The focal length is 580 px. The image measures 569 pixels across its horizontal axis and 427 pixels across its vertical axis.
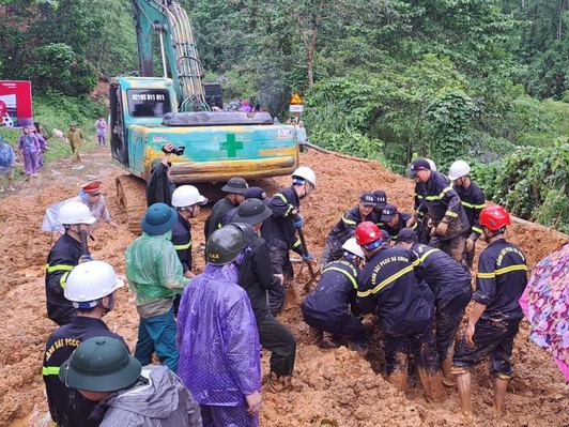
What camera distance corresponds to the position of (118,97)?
10668 millimetres

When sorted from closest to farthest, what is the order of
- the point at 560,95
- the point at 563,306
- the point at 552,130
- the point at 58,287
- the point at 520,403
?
the point at 563,306
the point at 58,287
the point at 520,403
the point at 552,130
the point at 560,95

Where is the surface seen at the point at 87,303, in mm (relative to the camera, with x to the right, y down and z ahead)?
(-1051, 478, 3070)

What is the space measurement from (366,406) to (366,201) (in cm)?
231

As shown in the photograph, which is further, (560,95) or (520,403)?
(560,95)

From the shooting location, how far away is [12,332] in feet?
19.8

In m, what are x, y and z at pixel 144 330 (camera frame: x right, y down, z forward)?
(-1.09, 0.91, 4.50)

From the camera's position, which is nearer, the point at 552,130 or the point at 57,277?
the point at 57,277

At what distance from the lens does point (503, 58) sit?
23.3 m

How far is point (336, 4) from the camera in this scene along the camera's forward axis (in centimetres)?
2141

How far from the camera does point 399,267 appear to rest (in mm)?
4703

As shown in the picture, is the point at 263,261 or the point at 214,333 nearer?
the point at 214,333

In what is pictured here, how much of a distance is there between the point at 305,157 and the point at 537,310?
508 inches

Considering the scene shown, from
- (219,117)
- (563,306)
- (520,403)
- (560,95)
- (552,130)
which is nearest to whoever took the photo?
(563,306)

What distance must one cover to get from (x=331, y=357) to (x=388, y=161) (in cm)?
1271

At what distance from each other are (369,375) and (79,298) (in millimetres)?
2631

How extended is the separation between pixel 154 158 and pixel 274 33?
15062 mm

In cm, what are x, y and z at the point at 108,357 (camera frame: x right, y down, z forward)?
(-72, 59, 236)

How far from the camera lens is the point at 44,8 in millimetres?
29407

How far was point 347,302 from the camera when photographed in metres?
5.14

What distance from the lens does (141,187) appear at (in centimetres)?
1019

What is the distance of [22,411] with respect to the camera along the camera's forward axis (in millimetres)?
4656

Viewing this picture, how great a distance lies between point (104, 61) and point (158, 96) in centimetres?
2857
